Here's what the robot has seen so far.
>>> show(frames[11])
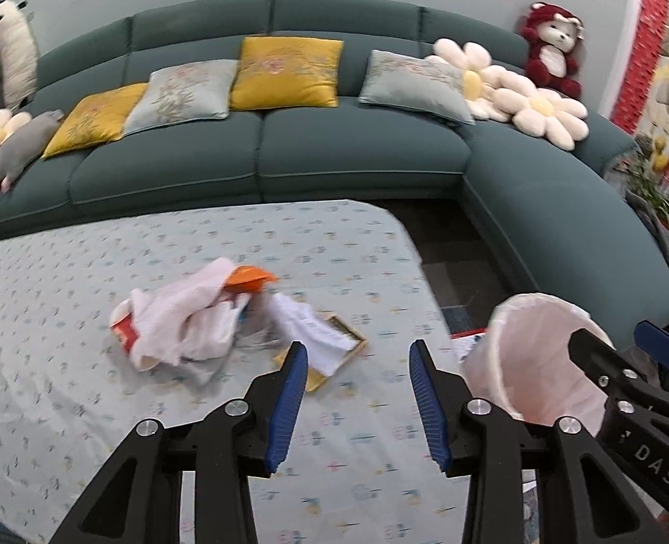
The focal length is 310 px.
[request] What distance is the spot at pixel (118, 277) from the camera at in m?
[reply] ~0.405 m
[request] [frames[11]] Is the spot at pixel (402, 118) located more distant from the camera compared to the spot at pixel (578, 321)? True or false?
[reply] true
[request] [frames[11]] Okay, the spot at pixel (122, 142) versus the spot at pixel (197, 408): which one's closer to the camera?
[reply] the spot at pixel (197, 408)
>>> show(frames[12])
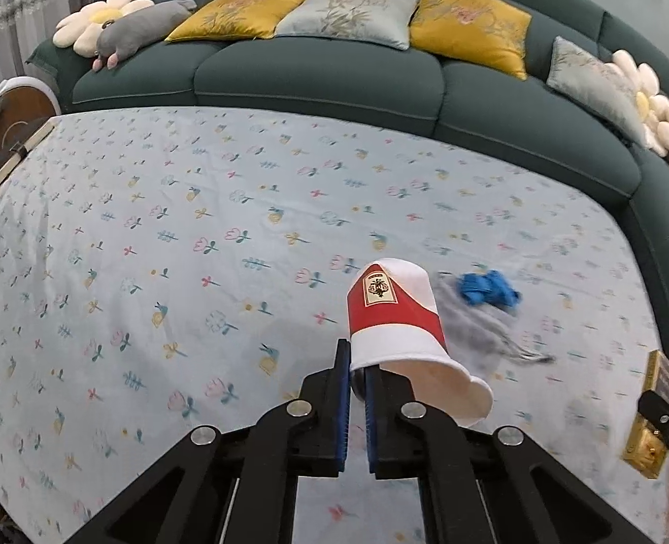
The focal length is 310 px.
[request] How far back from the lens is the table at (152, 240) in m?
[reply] ~0.255 m
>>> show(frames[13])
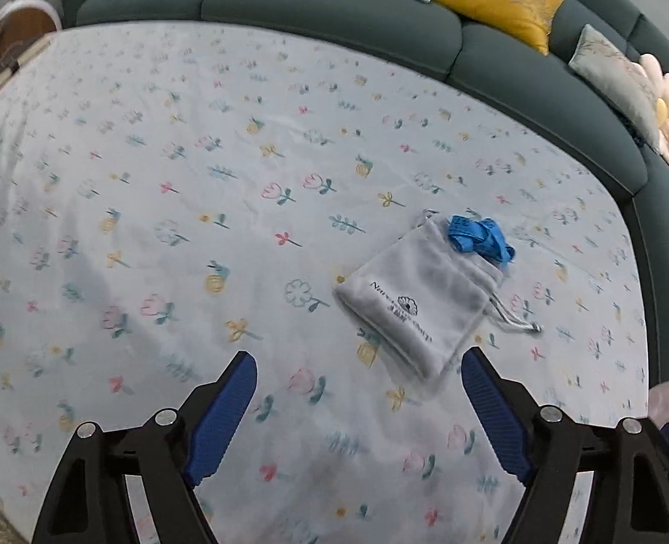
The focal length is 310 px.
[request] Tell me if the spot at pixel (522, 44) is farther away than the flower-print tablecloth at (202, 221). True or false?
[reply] true
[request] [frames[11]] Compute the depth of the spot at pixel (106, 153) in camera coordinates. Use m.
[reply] ~0.803 m
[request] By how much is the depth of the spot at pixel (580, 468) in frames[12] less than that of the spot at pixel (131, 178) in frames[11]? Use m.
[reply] 0.639 m
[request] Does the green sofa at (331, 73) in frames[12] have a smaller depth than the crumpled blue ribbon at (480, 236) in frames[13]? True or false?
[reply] false
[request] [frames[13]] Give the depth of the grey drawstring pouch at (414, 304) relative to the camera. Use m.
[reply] ~0.187 m
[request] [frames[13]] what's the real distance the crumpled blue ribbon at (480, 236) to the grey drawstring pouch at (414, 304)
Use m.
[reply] ~0.066 m
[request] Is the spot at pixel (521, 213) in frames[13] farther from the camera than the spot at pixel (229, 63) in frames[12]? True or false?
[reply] false
